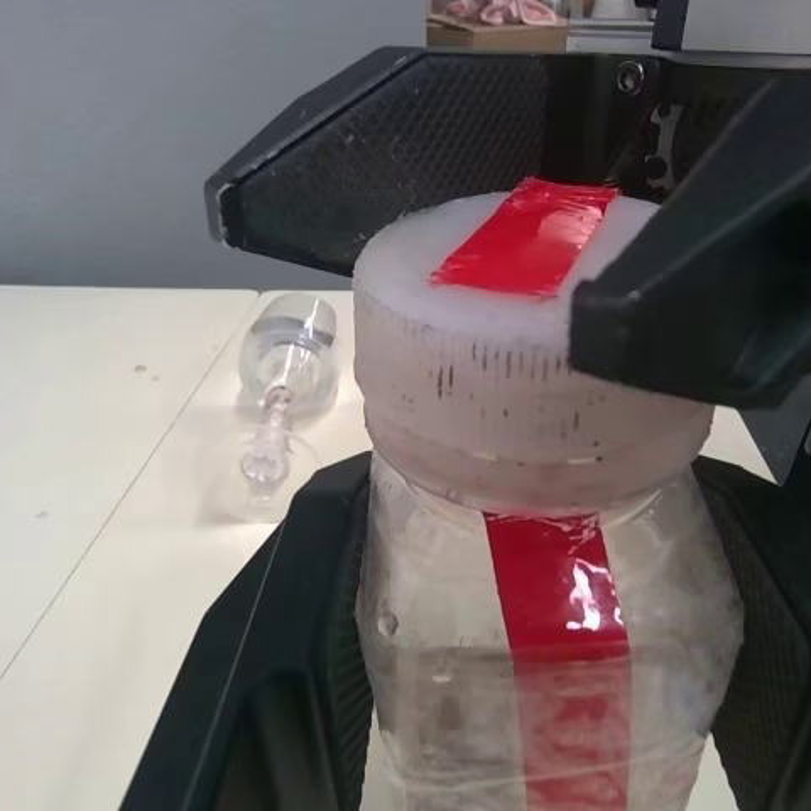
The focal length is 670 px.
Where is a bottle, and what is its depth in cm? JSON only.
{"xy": [549, 615], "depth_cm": 6.3}
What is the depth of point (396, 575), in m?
0.069
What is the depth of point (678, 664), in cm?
6.6
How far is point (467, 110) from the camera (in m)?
0.084
